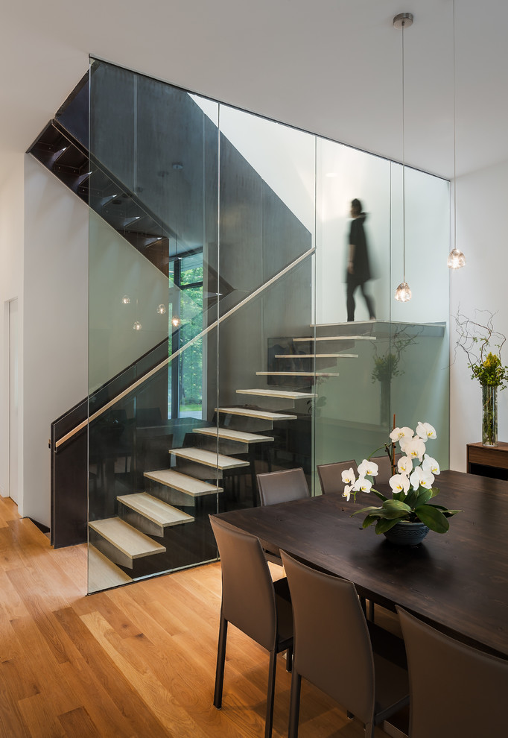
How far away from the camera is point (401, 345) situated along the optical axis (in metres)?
5.11

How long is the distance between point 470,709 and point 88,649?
81.1 inches

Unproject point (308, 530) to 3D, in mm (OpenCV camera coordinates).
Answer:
(243, 715, 2262)

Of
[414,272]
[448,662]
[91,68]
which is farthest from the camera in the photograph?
[414,272]

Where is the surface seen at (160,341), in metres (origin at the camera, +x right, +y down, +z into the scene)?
(-0.65, -0.19, 3.52)

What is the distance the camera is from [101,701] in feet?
7.27

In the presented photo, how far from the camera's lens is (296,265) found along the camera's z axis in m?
4.27

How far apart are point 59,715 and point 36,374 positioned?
3.14 meters

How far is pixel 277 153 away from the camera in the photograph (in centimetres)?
417

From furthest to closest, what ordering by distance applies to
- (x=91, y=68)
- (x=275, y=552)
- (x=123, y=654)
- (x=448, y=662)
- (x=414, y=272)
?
1. (x=414, y=272)
2. (x=91, y=68)
3. (x=123, y=654)
4. (x=275, y=552)
5. (x=448, y=662)

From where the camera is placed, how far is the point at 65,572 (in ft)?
11.9

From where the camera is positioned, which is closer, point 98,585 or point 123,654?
point 123,654

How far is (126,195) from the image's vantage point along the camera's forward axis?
3.33 meters

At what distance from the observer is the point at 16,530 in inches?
175

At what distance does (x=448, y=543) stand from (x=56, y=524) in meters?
3.23

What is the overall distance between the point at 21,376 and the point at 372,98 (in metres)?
3.77

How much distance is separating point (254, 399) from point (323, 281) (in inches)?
49.3

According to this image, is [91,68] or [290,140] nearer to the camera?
[91,68]

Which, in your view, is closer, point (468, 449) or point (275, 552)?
point (275, 552)

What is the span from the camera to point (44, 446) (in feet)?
15.6

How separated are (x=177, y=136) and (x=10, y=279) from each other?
2489 millimetres

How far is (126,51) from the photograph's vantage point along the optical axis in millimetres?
3105

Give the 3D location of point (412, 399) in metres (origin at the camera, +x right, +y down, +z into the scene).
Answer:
(1.62, 0.32, 5.23)
